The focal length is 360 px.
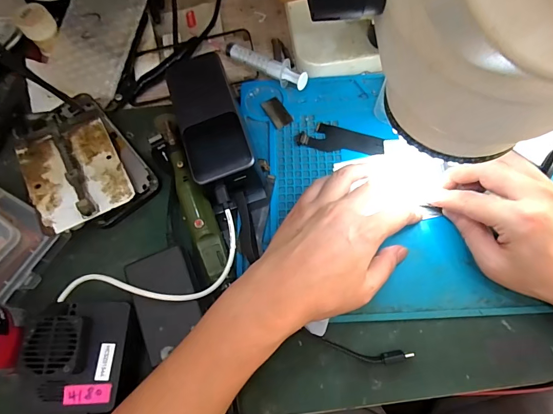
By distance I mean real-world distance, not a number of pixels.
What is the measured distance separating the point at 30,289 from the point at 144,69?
24.7cm

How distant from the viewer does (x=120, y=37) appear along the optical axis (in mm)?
386

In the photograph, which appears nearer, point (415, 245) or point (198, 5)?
point (415, 245)

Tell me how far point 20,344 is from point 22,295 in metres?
0.069

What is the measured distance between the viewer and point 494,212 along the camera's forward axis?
0.828 ft

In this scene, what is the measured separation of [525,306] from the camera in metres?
0.277

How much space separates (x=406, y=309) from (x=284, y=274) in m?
0.122

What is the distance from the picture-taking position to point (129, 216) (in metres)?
0.345

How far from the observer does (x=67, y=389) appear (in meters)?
0.258

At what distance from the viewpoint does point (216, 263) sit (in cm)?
30.0

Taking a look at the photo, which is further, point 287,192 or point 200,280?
point 287,192

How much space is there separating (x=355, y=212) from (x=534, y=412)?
1.360ft

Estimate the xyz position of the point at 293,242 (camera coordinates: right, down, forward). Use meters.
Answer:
(0.013, 0.026, 0.256)

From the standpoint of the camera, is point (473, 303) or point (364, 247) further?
point (473, 303)

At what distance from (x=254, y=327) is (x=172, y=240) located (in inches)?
4.98

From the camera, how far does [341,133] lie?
356 mm

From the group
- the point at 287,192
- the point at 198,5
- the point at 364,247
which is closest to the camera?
the point at 364,247

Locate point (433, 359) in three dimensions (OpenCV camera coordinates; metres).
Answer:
(0.126, 0.123, 0.273)

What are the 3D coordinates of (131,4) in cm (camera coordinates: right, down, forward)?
(-14.9, -20.9, 38.9)

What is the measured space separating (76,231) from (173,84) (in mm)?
164

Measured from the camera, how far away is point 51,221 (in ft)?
1.043

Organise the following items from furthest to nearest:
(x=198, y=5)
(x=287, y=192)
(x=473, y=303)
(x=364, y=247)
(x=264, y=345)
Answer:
(x=198, y=5) → (x=287, y=192) → (x=473, y=303) → (x=364, y=247) → (x=264, y=345)

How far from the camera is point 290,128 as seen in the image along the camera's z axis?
0.362 meters
